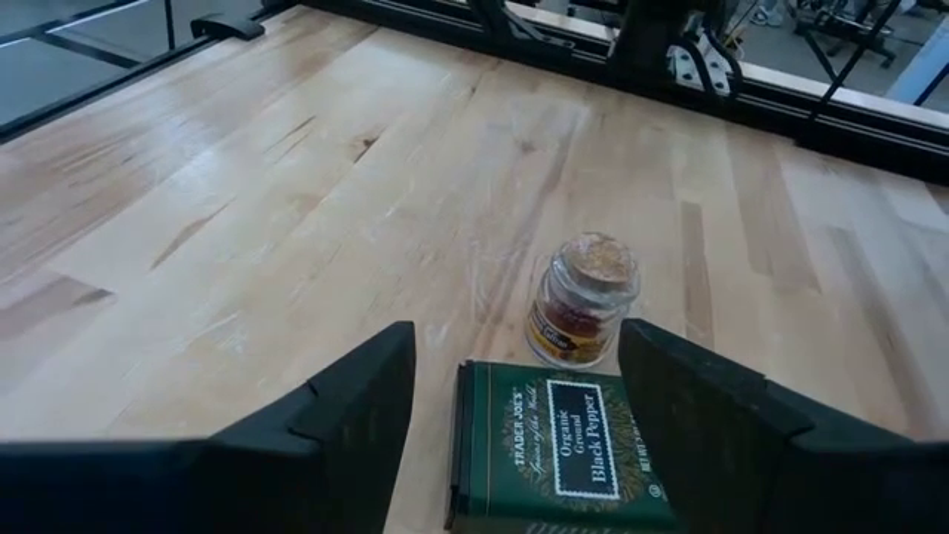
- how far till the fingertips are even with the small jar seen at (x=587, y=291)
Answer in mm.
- 84 mm
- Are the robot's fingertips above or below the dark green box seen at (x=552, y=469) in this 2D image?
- above
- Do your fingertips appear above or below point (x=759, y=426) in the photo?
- above
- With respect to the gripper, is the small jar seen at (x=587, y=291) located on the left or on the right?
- right
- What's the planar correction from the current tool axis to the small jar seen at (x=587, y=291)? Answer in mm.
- right: 36 mm / down: 23 mm
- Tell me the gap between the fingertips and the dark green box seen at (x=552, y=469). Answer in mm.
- 72 mm
